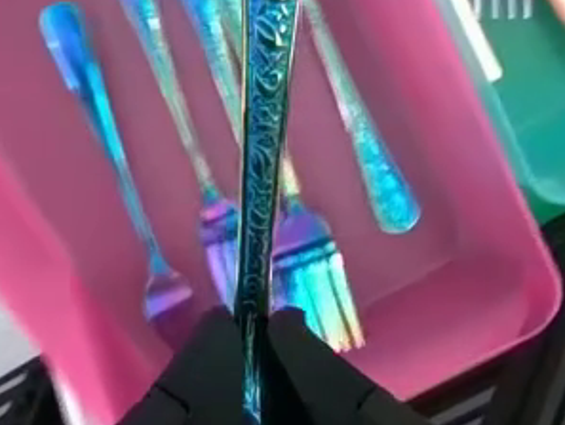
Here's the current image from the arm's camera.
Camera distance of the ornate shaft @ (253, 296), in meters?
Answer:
It's roughly 0.104 meters from the lens.
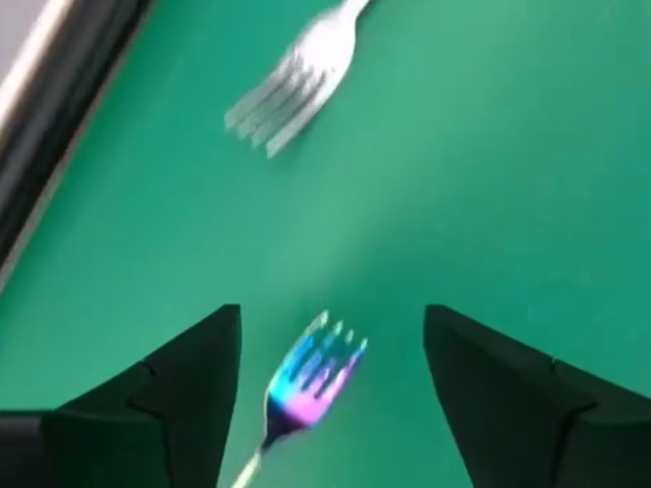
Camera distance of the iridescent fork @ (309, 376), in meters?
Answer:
It's roughly 0.170 meters from the lens.
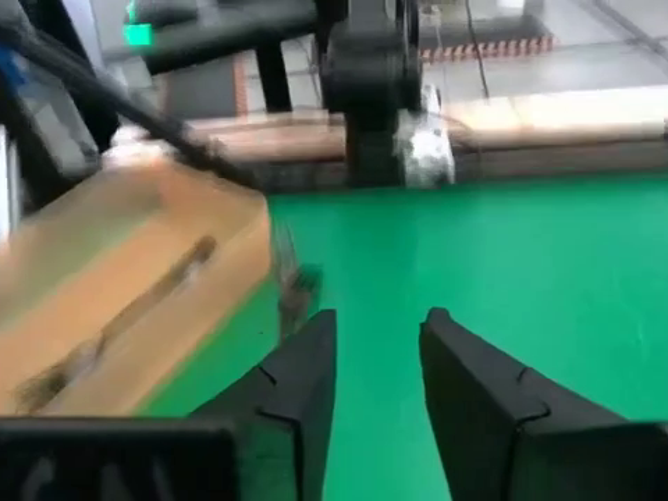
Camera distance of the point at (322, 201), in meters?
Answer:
It's roughly 0.484 meters from the lens.
